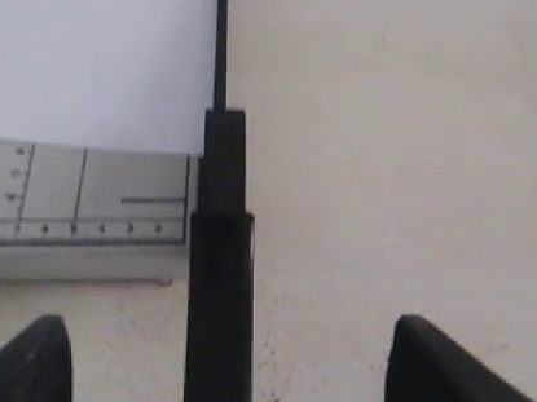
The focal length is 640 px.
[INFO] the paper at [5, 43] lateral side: Left.
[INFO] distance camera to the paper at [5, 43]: 0.274 m.
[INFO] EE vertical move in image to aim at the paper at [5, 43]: Up.
